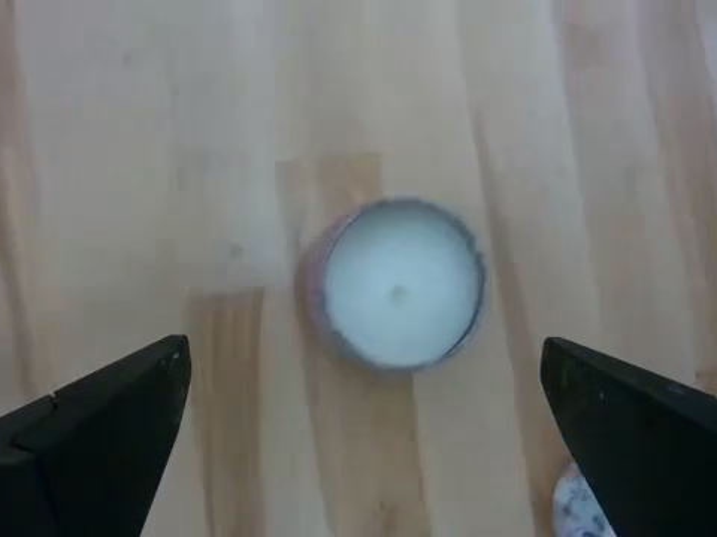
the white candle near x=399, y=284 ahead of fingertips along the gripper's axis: 5.2 cm
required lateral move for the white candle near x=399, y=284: right
